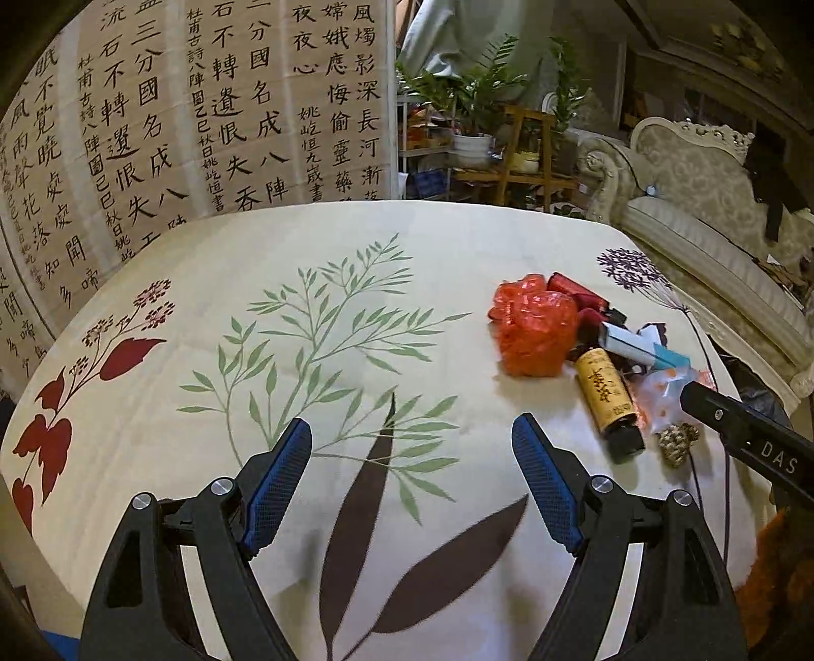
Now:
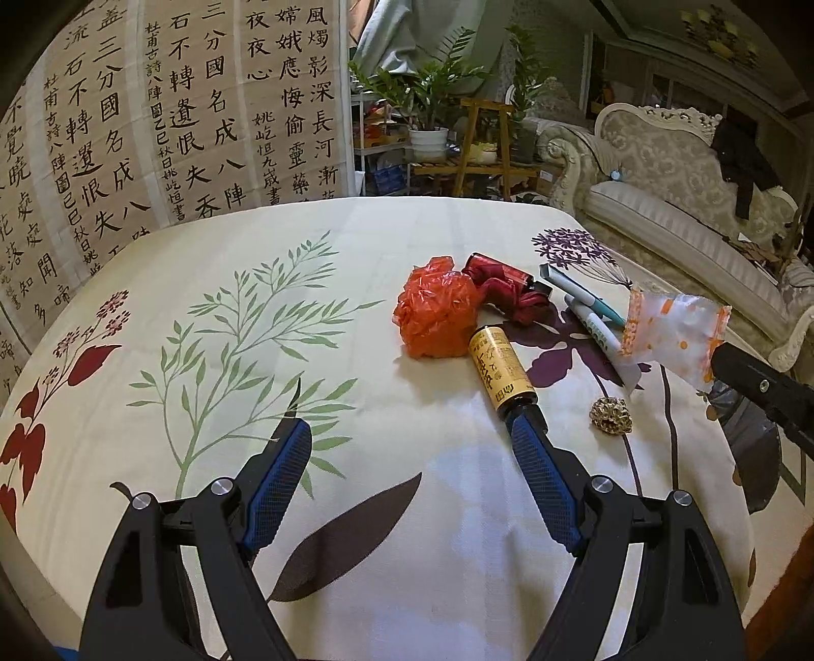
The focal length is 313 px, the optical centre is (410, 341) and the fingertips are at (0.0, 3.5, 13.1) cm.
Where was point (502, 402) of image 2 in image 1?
[610, 422]
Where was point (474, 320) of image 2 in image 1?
[573, 342]
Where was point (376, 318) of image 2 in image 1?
[467, 331]
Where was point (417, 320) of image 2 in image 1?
[525, 339]
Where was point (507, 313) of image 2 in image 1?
[591, 336]
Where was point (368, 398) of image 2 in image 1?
[470, 417]
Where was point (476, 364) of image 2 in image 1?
[584, 384]
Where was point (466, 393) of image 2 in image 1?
[565, 414]
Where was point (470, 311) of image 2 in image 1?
[573, 333]
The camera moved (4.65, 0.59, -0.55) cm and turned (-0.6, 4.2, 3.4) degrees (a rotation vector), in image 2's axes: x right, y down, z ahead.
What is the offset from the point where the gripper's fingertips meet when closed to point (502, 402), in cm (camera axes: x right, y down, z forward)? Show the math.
Same point in image 1: (610, 422)
Lens distortion: too large to triangulate
Estimated depth ≈ 15.2 cm
Right of the camera ≈ 4.7 cm
Down from the camera ≈ 3.1 cm
From the fingertips = (right, down, depth) - fingertips = (4.7, 3.1, 15.2) - (0.0, 3.5, 13.1) = (4.7, -0.4, 2.1) cm
Is that point where the fingertips would close? no
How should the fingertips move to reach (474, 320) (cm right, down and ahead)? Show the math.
Same point in image 1: (573, 342)
Lens distortion: too large to triangulate
Estimated depth ≈ 18.0 cm
Right of the camera = (x - centre x) · depth / focal length = (474 - 410) · 18.0 / 313 = 3.7 cm
Down from the camera = (y - centre y) · depth / focal length = (320 - 341) · 18.0 / 313 = -1.2 cm
From the fingertips = (right, down, depth) - fingertips = (3.7, -1.2, 18.0) - (0.0, 3.5, 13.1) = (3.7, -4.7, 4.9) cm
Is that point where the fingertips would close? no
